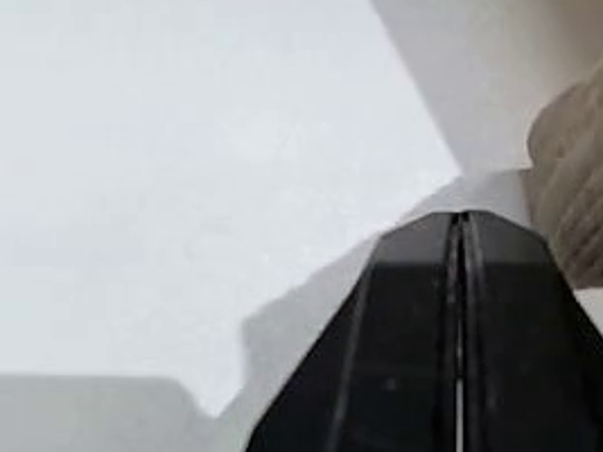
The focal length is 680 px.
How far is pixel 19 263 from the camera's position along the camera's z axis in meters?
0.104

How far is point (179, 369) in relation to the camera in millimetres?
99

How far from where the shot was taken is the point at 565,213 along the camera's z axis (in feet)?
0.268

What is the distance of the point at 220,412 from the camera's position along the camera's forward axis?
97mm

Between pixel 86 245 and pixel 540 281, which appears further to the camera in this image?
pixel 86 245

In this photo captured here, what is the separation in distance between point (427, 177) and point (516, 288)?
0.132ft

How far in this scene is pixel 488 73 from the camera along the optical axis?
11.3cm

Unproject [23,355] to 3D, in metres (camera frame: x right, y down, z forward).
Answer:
(-0.035, 0.017, 0.100)

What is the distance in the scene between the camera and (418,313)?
69 mm

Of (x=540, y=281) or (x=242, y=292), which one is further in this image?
(x=242, y=292)

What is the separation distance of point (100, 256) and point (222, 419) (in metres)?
0.028

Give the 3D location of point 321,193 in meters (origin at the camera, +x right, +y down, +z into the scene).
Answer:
(0.003, -0.005, 0.106)

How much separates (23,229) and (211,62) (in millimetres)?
36

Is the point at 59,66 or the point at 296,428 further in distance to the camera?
the point at 59,66

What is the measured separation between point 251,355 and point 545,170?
0.048 m

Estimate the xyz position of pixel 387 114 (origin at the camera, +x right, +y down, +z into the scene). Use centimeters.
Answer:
(1.4, -1.8, 11.1)

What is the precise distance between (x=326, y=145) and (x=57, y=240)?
3.9 cm

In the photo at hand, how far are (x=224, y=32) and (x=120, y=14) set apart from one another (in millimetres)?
16

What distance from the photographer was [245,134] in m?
0.110

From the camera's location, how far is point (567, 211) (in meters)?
0.081

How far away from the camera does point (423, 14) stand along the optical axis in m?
0.117
